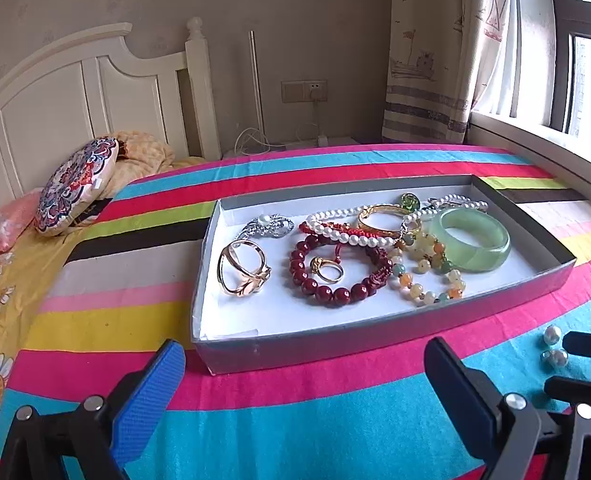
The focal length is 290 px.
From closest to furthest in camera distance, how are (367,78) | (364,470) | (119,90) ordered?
(364,470)
(119,90)
(367,78)

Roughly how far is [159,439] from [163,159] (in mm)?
1018

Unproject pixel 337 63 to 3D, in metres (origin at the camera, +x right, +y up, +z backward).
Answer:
(0.158, 0.691, -0.978)

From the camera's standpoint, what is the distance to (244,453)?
0.364 ft

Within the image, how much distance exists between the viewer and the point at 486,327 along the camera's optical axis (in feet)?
0.517

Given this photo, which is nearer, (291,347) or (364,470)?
(364,470)

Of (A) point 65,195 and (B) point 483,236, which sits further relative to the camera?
(A) point 65,195

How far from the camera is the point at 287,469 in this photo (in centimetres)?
10.3

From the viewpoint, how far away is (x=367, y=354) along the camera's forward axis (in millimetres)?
156

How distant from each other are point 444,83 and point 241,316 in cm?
88.4

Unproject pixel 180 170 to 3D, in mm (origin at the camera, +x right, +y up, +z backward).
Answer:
(-200, 122, -470)

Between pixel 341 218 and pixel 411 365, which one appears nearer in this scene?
pixel 411 365

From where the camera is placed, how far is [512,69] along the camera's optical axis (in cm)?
55.4

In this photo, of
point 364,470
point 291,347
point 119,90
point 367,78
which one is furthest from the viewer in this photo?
point 367,78

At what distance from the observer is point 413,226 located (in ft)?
0.798

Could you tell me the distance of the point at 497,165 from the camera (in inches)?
16.80

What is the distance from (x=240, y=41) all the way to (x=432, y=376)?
3.757ft

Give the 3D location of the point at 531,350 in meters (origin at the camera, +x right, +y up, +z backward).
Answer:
(0.155, -0.069, -0.134)

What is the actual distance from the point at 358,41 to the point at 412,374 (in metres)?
1.181

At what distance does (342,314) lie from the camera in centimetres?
18.0

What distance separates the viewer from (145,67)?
0.836 m

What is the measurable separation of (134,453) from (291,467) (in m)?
0.078

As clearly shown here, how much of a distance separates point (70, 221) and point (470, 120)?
1.153 meters
